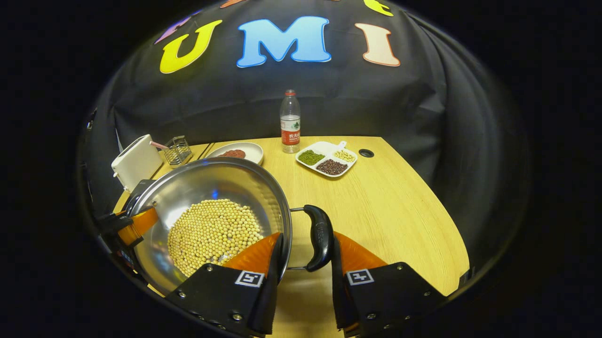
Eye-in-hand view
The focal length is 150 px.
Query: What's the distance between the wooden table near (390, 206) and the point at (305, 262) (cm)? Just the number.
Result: 23.4
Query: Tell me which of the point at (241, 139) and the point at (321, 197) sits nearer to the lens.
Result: point at (321, 197)
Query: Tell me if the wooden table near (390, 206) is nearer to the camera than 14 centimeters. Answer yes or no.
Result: No
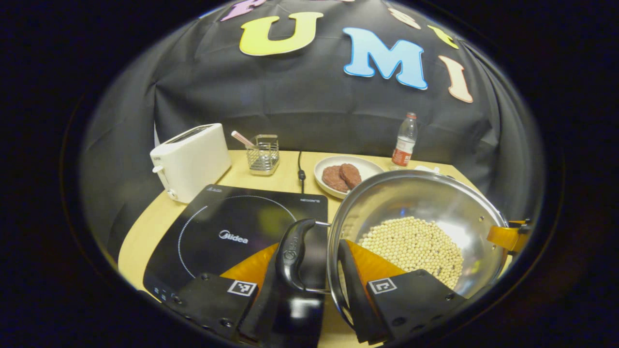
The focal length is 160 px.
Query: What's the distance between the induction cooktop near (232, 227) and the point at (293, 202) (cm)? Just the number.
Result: 12.5
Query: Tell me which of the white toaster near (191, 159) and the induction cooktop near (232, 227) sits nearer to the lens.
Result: induction cooktop
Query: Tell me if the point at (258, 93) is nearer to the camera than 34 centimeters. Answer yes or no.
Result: No
